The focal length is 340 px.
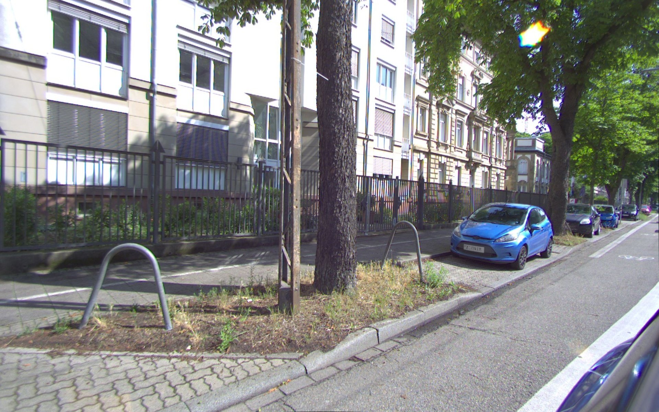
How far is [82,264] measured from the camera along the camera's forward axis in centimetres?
594

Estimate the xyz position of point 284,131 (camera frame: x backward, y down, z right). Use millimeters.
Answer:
(-3984, -798, -477)

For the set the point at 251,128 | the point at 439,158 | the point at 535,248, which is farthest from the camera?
the point at 439,158

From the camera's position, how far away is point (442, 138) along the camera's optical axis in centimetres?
2788

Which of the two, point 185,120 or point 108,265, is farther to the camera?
point 185,120

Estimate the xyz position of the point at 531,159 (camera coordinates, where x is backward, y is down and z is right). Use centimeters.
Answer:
(-4557, -552, 2766)

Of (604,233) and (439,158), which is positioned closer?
(604,233)

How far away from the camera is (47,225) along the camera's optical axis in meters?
5.70

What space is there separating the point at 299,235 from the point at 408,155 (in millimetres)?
21159

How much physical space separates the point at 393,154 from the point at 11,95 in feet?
61.2

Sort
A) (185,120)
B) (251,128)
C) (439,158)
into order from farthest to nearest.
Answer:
(439,158), (251,128), (185,120)

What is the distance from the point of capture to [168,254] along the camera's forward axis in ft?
22.8

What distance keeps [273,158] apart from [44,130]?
870 cm

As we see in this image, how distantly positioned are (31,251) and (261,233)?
455 centimetres

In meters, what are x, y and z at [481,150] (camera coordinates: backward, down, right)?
(-31.64, -4.56, 14.52)

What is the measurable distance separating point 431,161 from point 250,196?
16.2 metres

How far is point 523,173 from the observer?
45.9m

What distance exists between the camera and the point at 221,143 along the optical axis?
14180 mm

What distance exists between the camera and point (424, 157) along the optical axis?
25445 mm

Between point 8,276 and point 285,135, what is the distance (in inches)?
191

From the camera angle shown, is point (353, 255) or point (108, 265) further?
point (353, 255)

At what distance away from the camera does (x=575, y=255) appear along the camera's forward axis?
9.88m

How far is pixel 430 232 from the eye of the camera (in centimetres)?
1296
